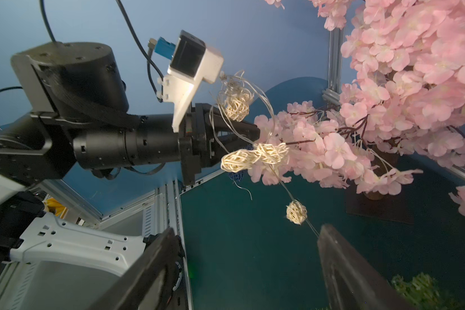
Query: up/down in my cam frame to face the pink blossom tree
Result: up
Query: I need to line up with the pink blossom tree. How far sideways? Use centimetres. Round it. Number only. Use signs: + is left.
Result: -23
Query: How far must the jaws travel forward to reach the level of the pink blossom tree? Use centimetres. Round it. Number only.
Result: 20
